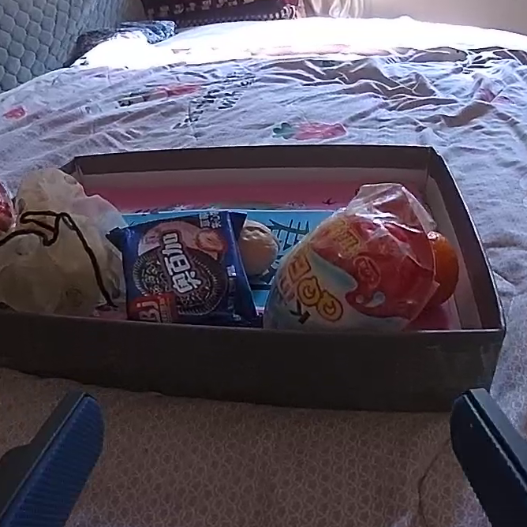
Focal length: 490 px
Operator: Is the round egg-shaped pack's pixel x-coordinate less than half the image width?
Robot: no
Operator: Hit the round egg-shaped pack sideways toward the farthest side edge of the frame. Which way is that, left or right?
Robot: left
